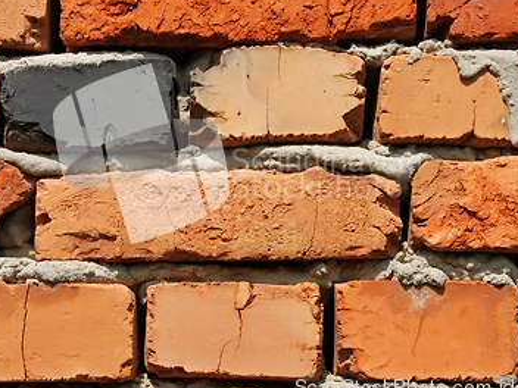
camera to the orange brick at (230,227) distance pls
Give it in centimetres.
approximately 59.4cm

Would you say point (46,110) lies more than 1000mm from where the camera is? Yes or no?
no

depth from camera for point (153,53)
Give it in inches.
approximately 24.1in

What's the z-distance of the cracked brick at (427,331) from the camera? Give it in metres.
approximately 0.592m

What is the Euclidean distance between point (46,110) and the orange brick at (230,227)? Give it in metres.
approximately 0.149m

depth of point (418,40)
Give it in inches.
approximately 24.8in

